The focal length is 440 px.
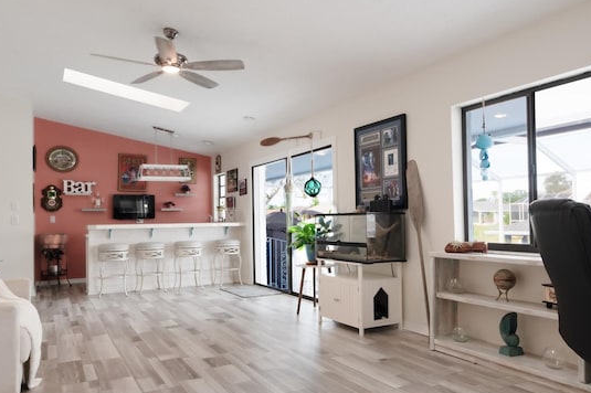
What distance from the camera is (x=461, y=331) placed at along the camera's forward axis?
11.6 feet

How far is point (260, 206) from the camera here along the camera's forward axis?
7373 mm

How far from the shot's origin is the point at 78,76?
5.75 meters

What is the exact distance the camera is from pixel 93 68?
16.3 feet

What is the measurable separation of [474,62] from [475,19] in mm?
521

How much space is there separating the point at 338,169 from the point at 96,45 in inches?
112

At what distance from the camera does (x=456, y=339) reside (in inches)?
139

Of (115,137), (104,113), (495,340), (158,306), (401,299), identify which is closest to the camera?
(495,340)

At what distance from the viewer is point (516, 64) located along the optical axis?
333 centimetres

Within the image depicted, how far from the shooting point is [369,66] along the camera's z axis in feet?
13.6

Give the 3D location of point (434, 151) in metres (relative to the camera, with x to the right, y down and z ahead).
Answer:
(1.24, -0.40, 3.98)

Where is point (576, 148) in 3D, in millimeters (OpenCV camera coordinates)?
(2025, -345, 3232)

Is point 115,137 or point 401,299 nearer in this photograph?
point 401,299

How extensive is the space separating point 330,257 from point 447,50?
2285 mm

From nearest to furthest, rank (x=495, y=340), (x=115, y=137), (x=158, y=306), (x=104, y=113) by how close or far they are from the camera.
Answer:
(x=495, y=340) → (x=158, y=306) → (x=104, y=113) → (x=115, y=137)

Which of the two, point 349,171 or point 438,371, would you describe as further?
point 349,171

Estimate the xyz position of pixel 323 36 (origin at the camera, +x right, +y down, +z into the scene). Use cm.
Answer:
(22, -130, 363)

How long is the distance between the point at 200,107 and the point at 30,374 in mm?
4071

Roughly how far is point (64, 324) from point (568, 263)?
463cm

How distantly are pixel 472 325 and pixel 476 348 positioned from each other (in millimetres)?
346

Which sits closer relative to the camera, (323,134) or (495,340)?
(495,340)

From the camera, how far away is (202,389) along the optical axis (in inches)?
109

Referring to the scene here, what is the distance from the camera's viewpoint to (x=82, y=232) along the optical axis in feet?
26.5
